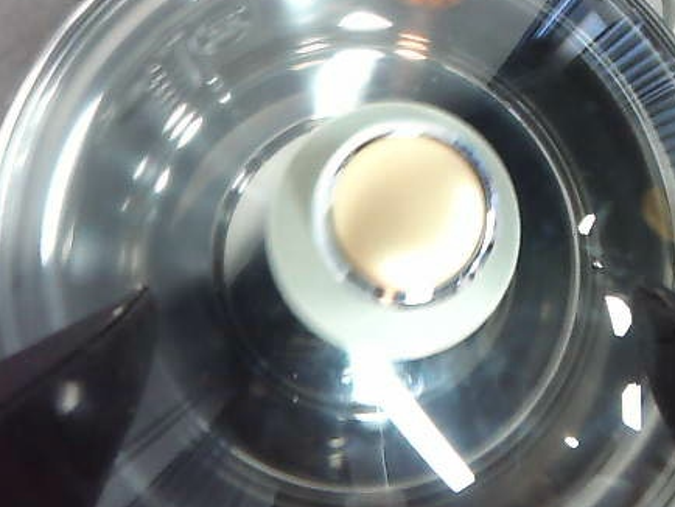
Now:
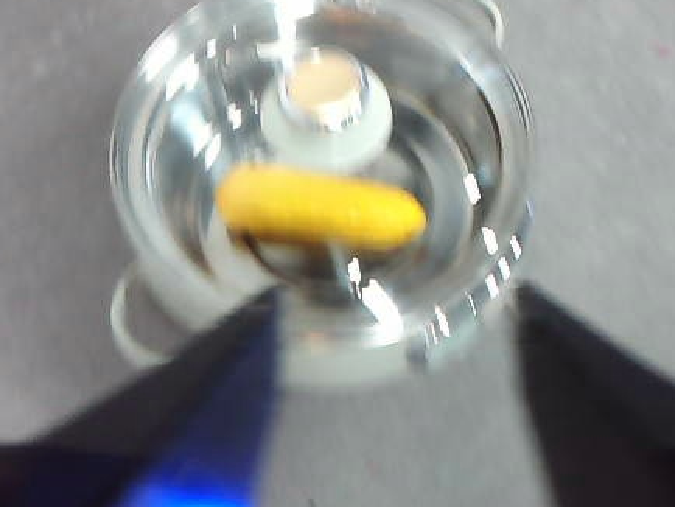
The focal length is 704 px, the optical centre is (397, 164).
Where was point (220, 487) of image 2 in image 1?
on the gripper
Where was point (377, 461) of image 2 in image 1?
out of view
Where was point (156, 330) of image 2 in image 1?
hidden
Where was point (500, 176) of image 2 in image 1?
hidden
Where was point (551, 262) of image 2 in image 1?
hidden
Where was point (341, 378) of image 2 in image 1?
out of view
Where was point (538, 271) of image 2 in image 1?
hidden
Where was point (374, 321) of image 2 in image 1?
out of view
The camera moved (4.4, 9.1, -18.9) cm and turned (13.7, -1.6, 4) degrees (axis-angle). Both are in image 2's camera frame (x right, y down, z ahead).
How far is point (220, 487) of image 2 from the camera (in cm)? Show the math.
Same point in image 1: it moves with the camera, so can't triangulate
Depth ≈ 9.7 cm
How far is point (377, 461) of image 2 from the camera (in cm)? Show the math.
Same point in image 1: out of view, so can't triangulate
Depth ≈ 46.1 cm
